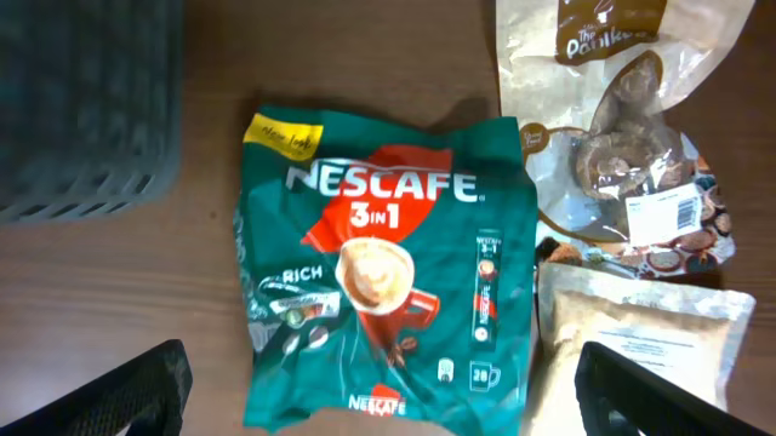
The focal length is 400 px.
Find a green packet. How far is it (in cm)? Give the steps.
Location: (386, 213)
Edge pixels: (240, 267), (531, 280)
Span in the image = sqrt((531 - 240)**2 + (280 - 267)**2) = 291 px
Real span ~ 18.8 cm
Depth = focal length * real span / span in the image = 400 * 18.8 / 291 = 25.8 cm
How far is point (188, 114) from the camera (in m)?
0.32
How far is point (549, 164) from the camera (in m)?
0.31
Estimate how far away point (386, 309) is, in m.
0.25
